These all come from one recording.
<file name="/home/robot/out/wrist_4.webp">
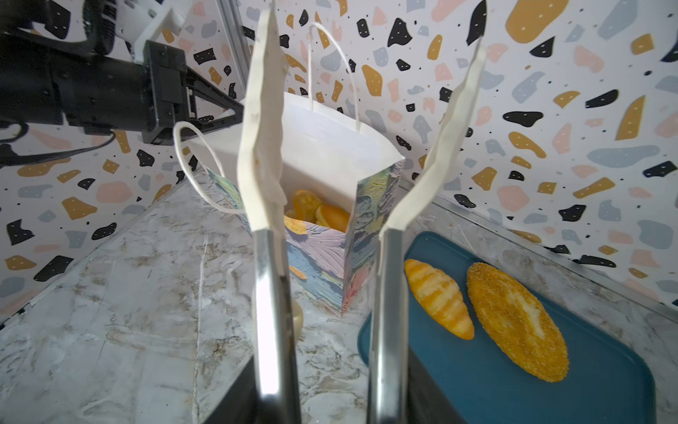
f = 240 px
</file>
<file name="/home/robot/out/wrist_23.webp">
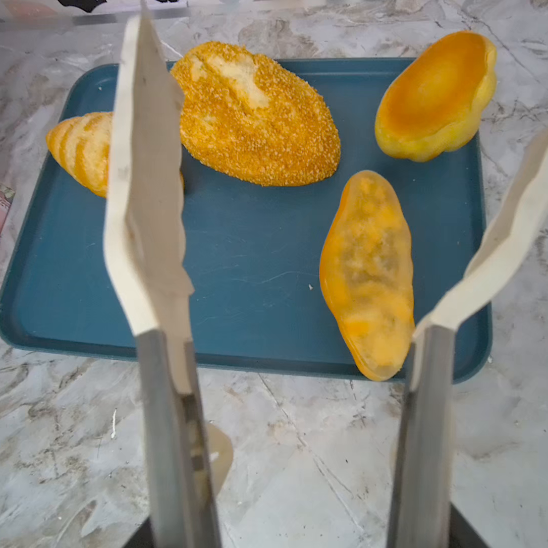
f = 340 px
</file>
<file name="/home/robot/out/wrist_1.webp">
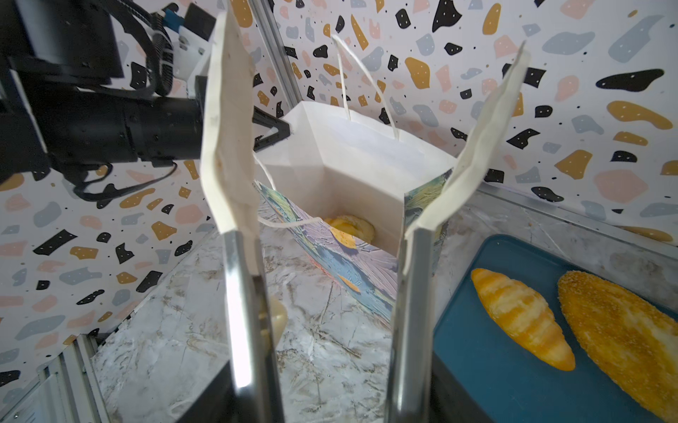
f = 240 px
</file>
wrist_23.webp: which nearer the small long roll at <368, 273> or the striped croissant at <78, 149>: the small long roll
